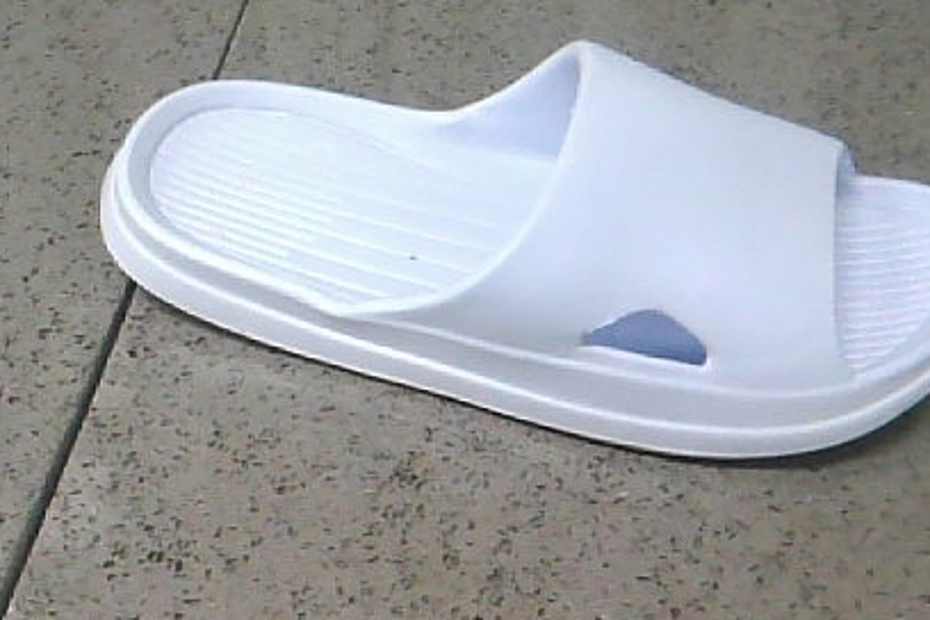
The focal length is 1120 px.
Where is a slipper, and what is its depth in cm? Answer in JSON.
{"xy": [607, 251], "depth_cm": 27.1}
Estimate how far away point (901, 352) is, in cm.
28.3
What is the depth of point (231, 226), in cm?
30.7
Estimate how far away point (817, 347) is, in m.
0.275
